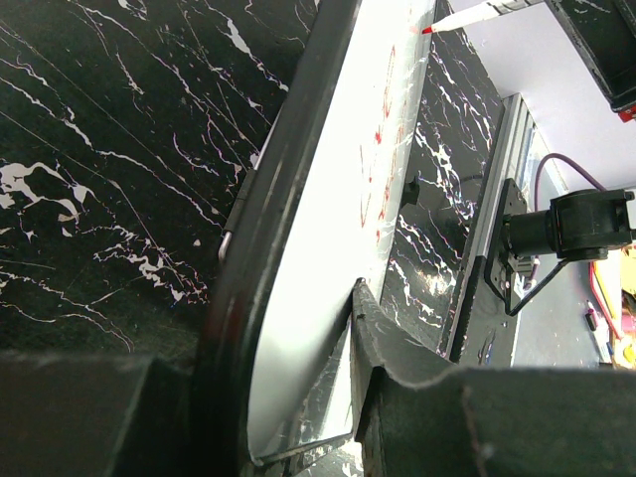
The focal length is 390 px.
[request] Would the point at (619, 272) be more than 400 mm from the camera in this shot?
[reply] Yes
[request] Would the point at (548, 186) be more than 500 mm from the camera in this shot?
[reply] Yes
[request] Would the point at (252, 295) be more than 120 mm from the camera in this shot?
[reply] No
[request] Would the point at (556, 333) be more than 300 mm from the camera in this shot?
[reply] Yes
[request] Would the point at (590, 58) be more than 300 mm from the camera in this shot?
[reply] No
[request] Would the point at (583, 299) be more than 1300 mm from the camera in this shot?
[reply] No
